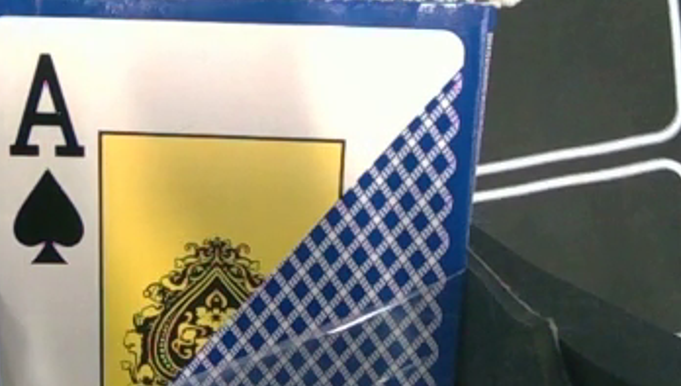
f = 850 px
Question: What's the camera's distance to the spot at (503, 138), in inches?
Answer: About 12.4 in.

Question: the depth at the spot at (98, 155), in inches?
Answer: About 4.2 in.

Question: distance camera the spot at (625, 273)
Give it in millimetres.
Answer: About 334 mm.

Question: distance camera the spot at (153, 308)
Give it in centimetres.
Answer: About 11.2 cm.

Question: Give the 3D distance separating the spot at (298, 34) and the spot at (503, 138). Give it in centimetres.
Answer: About 21.9 cm.

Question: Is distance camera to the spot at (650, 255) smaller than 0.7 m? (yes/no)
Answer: Yes.

